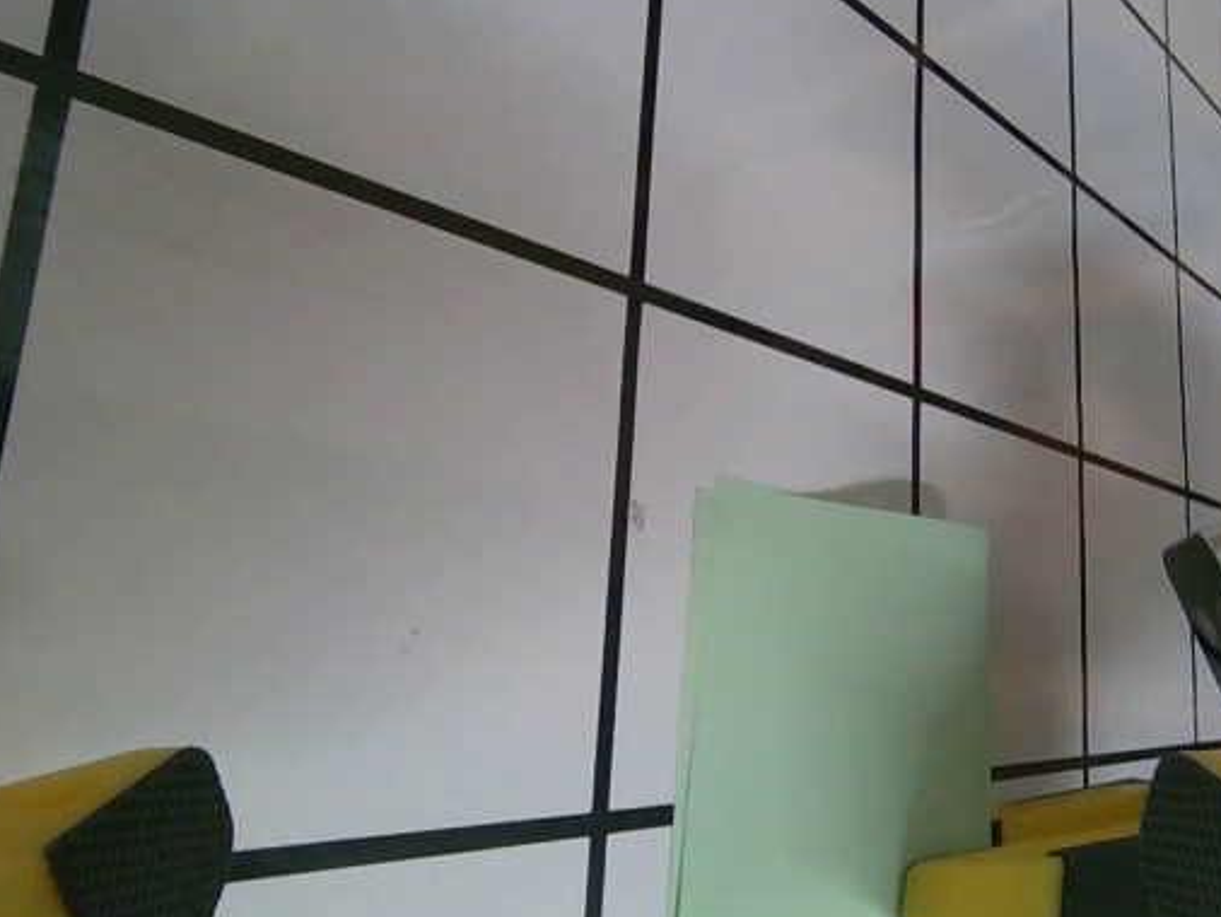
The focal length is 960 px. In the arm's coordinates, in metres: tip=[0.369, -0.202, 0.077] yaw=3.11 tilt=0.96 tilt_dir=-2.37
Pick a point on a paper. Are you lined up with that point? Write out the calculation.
Paper: at (838, 701)
Going straight down, the gripper lands at: (360, 731)
Offset right in the image ≈ 0.116 m
Offset up in the image ≈ -0.003 m
Image right, in the arm's axes = (cos(yaw), sin(yaw)) = (cos(3.11), sin(3.11)) = (-1.000, 0.032)
Image up, in the arm's axes = (-sin(yaw), cos(yaw)) = (-0.032, -1.000)
Move = offset right × image right + offset up × image up = 0.116 × (-1.000, 0.032) + (-0.003) × (-0.032, -1.000) = (-0.116, 0.007) m
Target = tip + move = (0.369, -0.202) + (-0.116, 0.007) = (0.253, -0.195) m
Length of the move = √((-0.116)² + 0.007²) = 0.116 m
Lined up (within 0.02 m)? 0.116 ≥ 0.02, so no
